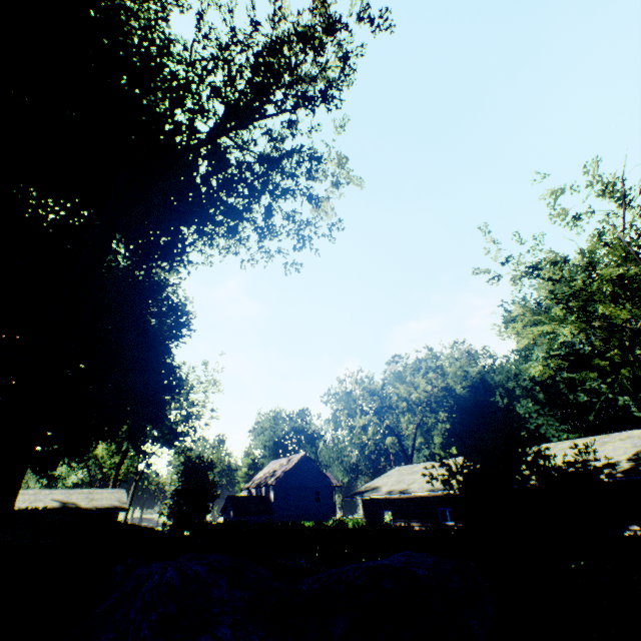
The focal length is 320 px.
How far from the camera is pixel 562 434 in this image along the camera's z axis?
55188mm

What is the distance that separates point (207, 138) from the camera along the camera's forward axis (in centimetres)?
1262

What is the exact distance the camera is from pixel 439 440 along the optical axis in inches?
2518

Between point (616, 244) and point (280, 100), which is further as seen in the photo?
point (616, 244)

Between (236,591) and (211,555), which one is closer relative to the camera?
(236,591)

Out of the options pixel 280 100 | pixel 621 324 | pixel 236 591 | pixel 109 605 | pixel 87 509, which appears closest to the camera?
pixel 109 605

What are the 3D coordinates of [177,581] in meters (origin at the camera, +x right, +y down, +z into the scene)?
(-1.80, 3.28, 4.04)

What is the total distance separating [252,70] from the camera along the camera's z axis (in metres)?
9.69

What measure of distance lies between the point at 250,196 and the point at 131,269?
11003 mm

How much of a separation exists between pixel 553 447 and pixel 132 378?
27566 millimetres

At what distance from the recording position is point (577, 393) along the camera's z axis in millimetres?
46594

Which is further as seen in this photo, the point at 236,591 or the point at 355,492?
the point at 355,492

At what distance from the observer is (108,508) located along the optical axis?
3148 cm

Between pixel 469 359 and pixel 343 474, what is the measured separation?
136 feet

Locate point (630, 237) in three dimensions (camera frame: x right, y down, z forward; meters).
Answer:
(20.39, -5.43, 21.08)

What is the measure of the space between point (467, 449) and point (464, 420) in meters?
0.57

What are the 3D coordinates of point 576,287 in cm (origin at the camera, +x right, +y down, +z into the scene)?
(1967, -250, 2464)

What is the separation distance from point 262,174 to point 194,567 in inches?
608

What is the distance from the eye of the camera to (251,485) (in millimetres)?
51281

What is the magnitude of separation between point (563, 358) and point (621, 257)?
39.7 meters

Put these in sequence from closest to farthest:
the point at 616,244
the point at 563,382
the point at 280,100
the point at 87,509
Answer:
1. the point at 280,100
2. the point at 616,244
3. the point at 87,509
4. the point at 563,382

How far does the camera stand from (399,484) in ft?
75.6

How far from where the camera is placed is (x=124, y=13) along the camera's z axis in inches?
588
